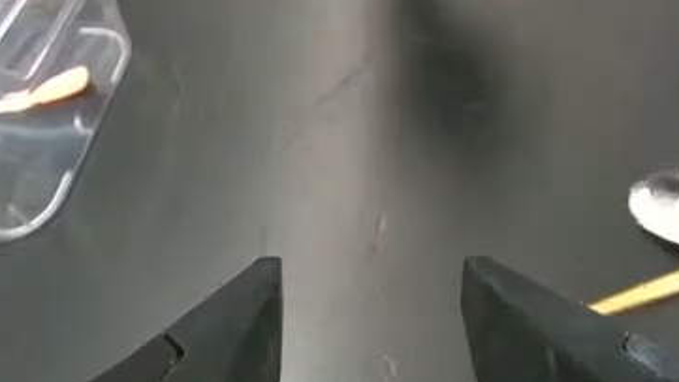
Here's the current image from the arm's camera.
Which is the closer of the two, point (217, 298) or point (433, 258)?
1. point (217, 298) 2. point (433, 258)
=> 1
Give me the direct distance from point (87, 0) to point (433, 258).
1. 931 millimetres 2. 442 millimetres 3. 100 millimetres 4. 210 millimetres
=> 4
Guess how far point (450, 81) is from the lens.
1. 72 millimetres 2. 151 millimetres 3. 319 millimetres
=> 3
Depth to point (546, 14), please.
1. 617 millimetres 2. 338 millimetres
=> 2
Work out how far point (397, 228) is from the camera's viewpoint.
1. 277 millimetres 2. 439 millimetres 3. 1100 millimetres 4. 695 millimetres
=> 1
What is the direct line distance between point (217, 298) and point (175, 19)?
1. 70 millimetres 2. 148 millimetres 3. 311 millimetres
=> 3
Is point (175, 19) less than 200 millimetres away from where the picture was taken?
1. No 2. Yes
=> 1
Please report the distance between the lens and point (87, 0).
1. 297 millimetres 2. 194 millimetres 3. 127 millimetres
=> 1
